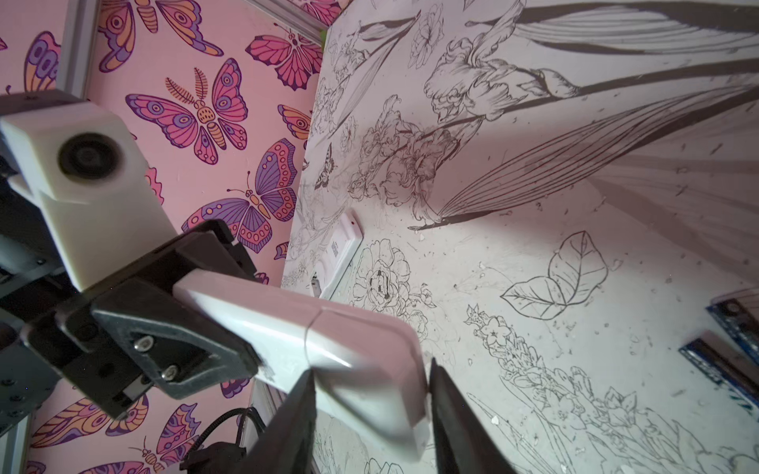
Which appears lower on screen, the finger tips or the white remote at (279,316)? The finger tips are lower in the image.
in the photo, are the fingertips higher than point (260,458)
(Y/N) Y.
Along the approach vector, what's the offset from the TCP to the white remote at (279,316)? 13 millimetres in the pointing direction.
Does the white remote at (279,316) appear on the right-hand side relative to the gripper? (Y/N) N
